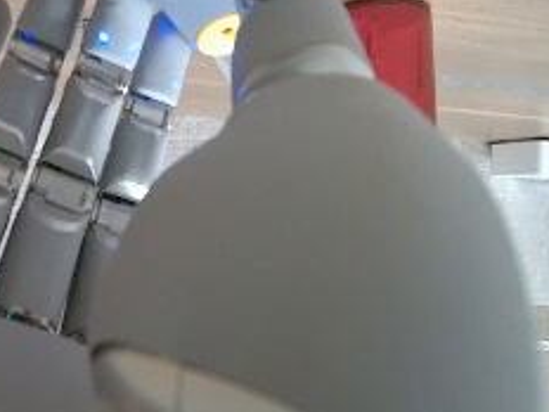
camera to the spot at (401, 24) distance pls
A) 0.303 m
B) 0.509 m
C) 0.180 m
A
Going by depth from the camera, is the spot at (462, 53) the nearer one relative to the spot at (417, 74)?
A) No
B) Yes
A
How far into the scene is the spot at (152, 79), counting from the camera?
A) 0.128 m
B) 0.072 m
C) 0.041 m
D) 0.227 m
A
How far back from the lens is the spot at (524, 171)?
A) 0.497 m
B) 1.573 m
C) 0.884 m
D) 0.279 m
C
